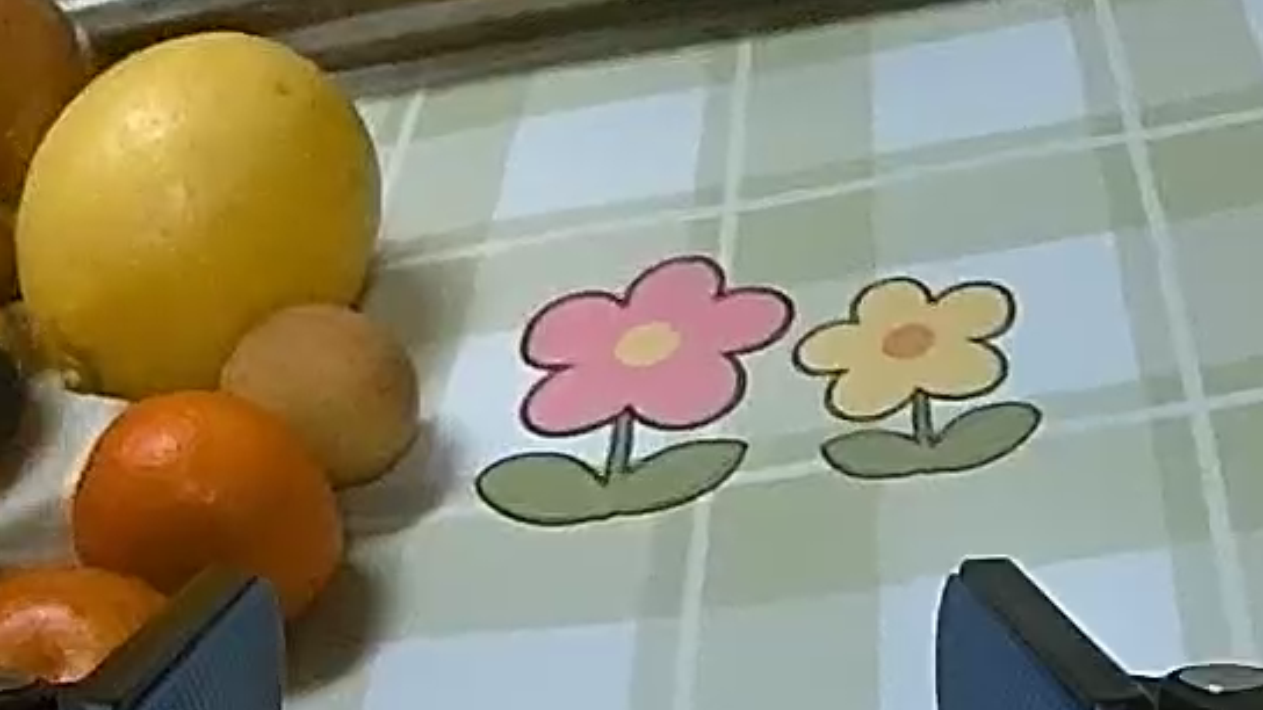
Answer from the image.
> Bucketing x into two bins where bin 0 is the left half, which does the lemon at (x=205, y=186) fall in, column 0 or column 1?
column 0
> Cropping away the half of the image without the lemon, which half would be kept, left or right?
left
